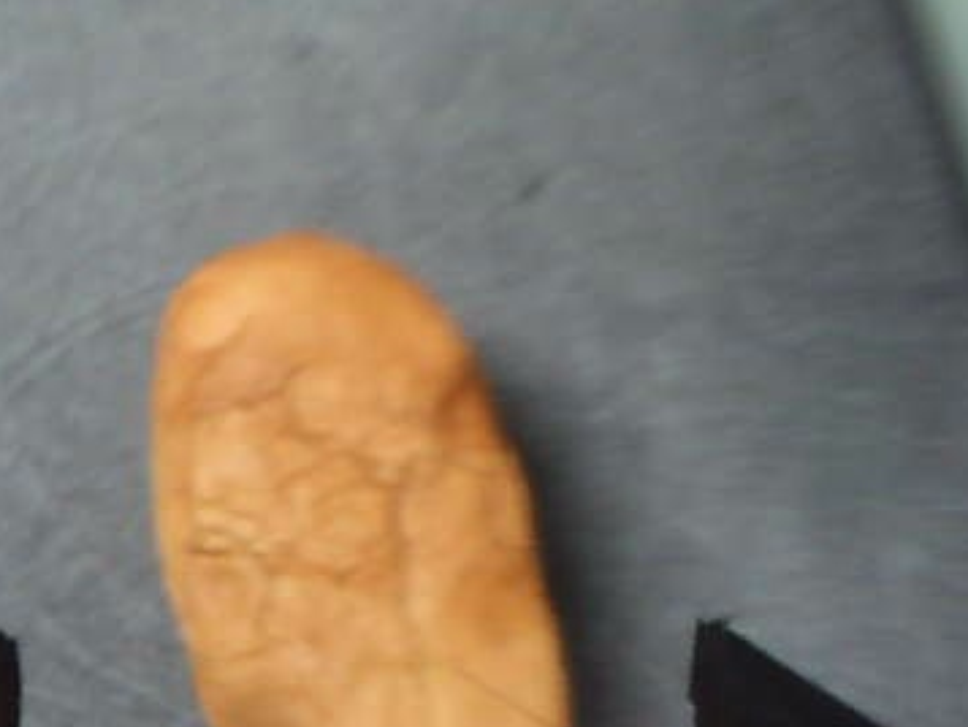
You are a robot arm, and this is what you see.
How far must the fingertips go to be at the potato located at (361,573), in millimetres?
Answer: 32
